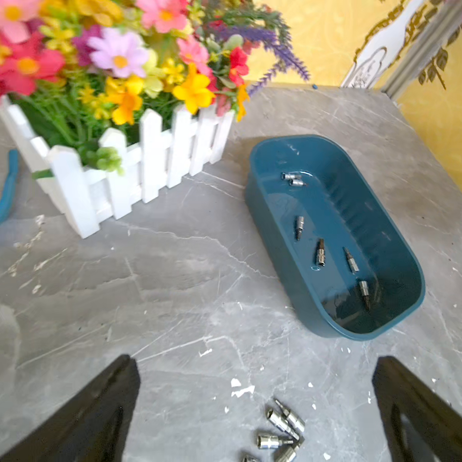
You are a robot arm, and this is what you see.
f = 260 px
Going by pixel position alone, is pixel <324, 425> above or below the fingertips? In the image, pixel <324, 425> is below the fingertips.
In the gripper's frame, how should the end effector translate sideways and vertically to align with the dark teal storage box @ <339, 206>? It's 5.2 inches right and 2.6 inches down.
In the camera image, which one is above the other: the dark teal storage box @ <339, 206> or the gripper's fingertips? The dark teal storage box @ <339, 206> appears above the gripper's fingertips in the camera image.
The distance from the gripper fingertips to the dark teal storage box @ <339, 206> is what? Distance is 13.2 inches.
